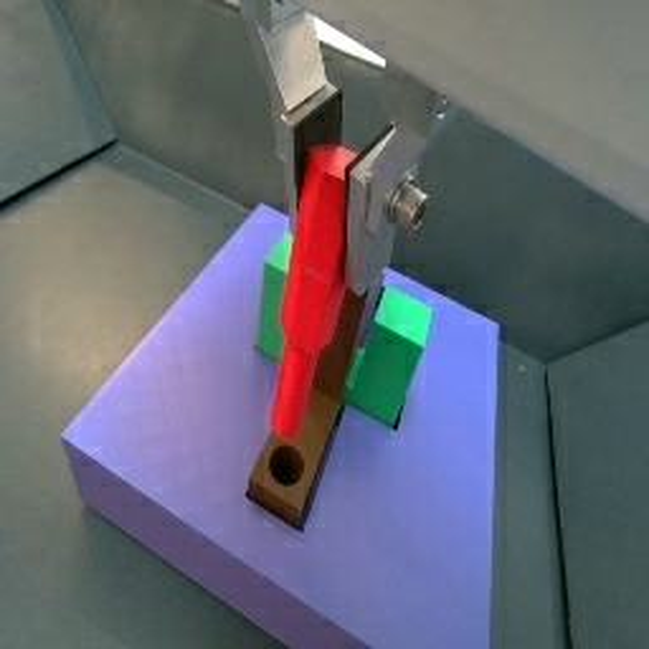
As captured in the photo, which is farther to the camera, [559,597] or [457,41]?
[559,597]

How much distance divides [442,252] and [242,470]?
0.282 m

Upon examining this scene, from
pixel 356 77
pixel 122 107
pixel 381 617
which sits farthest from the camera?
pixel 122 107

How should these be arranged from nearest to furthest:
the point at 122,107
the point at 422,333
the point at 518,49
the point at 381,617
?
the point at 518,49
the point at 381,617
the point at 422,333
the point at 122,107

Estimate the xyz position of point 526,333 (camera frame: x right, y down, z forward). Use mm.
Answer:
(215, 7, 405)

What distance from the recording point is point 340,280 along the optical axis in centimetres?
14.9

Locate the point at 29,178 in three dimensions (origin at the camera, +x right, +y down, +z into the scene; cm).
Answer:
(-29.4, -11.1, 40.0)

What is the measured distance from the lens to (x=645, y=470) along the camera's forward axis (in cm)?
28.0

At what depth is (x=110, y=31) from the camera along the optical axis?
453 millimetres

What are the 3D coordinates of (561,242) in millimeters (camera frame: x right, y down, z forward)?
(231, -58, 370)

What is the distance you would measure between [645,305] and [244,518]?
38.6cm

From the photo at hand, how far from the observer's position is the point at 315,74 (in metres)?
0.129

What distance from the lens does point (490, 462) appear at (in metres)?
0.253

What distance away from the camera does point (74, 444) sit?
0.206 metres

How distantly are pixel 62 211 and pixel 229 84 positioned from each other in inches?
7.82

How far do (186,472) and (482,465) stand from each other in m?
0.180

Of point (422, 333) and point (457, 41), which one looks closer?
point (457, 41)

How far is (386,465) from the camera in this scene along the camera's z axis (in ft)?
0.776

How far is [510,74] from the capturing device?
0.064 m

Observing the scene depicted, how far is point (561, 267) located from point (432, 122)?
13.69 inches

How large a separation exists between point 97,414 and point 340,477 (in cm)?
13.9

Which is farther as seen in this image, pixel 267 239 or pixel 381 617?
pixel 267 239

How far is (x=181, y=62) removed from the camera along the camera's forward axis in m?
0.437
